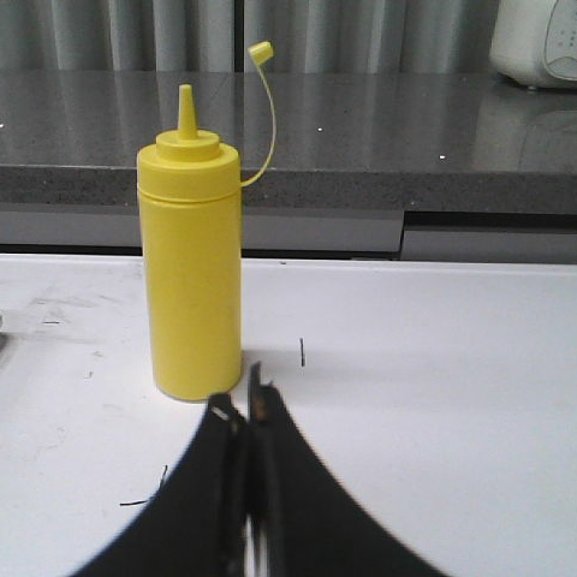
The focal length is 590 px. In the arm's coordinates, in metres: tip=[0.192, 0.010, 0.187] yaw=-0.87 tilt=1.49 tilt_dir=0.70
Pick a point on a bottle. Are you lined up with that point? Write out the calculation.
Bottle: at (192, 273)
Where the gripper would land if lowered vertically: below the picture
Offset right in the picture ≈ -0.031 m
Offset up in the picture ≈ 0.229 m
Picture right, in the arm's axes = (cos(yaw), sin(yaw)) = (cos(-0.87), sin(-0.87)) = (0.645, -0.764)
Picture up, in the arm's axes = (-sin(yaw), cos(yaw)) = (0.764, 0.645)
Move = offset right * picture right + offset up * picture up = -0.031 * (0.645, -0.764) + 0.229 * (0.764, 0.645) = (0.155, 0.171) m
Target = tip + move = (0.192, 0.010) + (0.155, 0.171) = (0.347, 0.181) m
Length of the move = sqrt(0.155^2 + 0.171^2) = 0.231 m
Lined up (within 0.02 m)? 0.231 >= 0.02, so no
